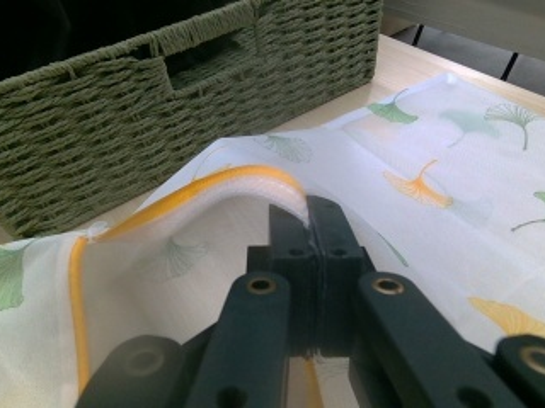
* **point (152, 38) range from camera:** 24.6 centimetres
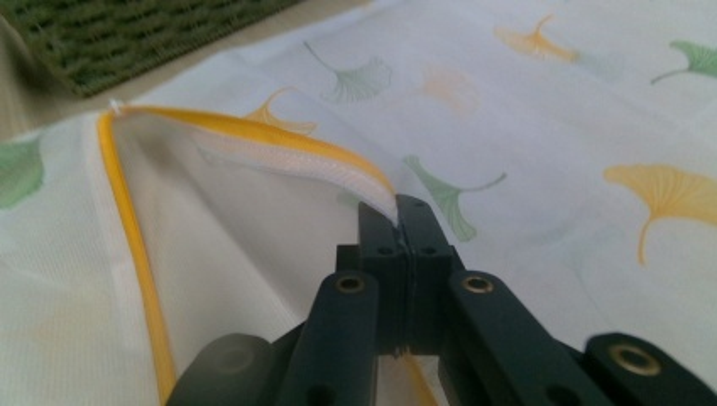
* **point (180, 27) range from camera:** 24.0 centimetres
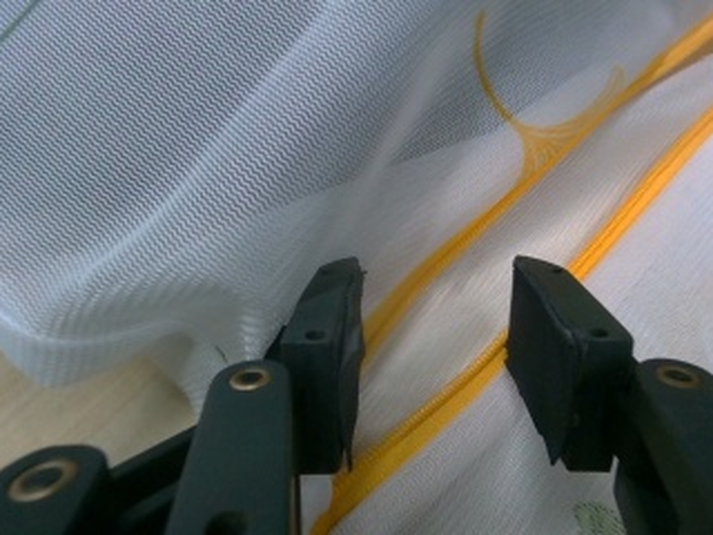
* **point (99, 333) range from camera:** 8.0 centimetres
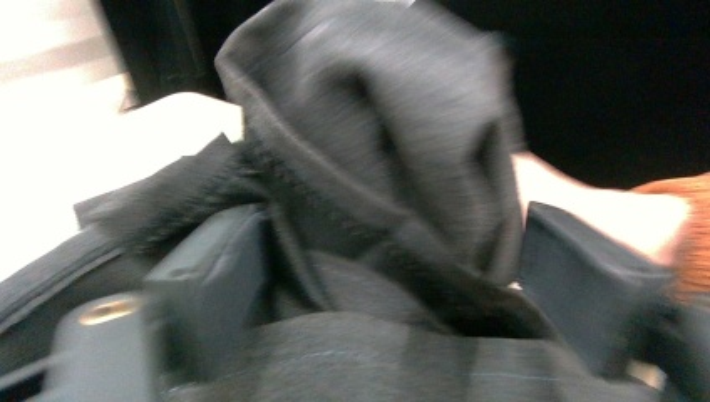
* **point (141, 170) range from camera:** 39.0 centimetres
